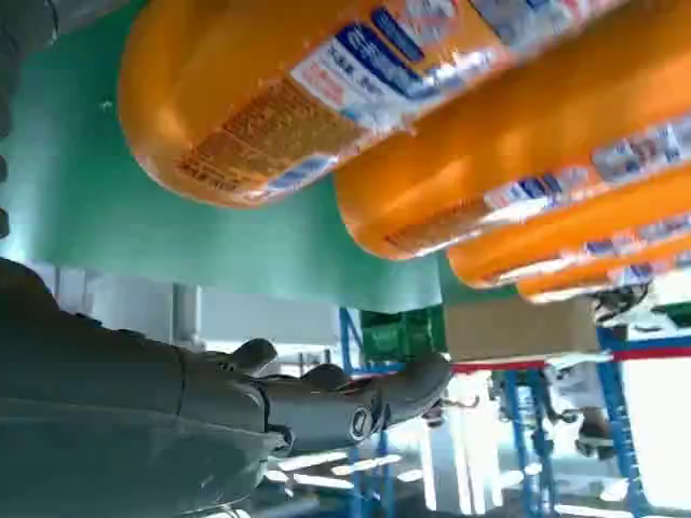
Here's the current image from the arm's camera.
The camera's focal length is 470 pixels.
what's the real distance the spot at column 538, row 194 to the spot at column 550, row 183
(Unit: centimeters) 0.8 cm
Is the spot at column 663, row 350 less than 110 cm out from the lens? nope
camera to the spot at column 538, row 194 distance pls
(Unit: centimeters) 21.4 cm
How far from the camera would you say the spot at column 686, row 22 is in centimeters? 16.1 cm
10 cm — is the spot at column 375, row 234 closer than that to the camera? nope
